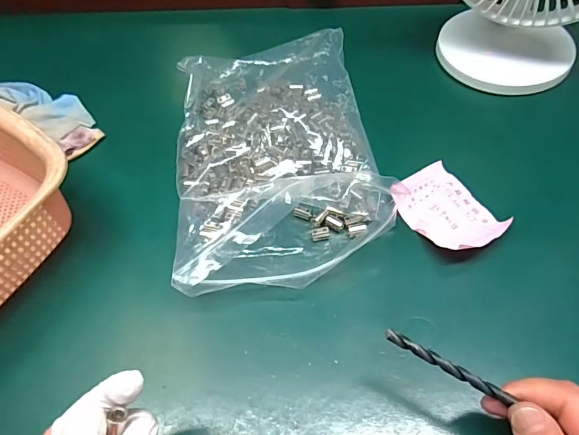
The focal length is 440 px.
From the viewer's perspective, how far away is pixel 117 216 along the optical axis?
1.291 feet

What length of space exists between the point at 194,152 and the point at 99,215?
0.332 ft

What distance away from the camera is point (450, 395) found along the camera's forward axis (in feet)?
0.950

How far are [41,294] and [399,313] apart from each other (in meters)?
0.276

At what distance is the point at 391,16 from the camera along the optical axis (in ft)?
1.678

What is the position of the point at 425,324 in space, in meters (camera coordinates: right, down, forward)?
(0.099, 0.078, 0.320)

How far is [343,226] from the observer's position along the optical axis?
0.365 metres

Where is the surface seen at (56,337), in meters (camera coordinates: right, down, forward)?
(-0.173, 0.089, 0.326)

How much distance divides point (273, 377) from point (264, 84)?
0.997 ft

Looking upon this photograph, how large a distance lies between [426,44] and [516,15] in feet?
0.333

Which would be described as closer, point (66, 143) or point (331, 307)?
point (331, 307)

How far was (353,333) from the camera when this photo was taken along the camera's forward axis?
317mm

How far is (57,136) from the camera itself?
17.13 inches

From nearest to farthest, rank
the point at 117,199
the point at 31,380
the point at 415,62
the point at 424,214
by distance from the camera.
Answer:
the point at 31,380 < the point at 424,214 < the point at 117,199 < the point at 415,62

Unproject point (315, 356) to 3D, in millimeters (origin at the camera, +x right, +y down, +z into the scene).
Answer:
(18, 98, 310)

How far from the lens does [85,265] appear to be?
358 millimetres

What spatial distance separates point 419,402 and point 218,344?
0.471 ft

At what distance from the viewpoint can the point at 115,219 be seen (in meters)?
0.391

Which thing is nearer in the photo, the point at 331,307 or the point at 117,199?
the point at 331,307

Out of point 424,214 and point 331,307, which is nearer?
point 331,307

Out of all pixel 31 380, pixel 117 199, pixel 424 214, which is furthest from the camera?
pixel 117 199

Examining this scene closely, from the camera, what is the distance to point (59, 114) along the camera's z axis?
17.83 inches

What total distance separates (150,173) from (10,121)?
122 millimetres
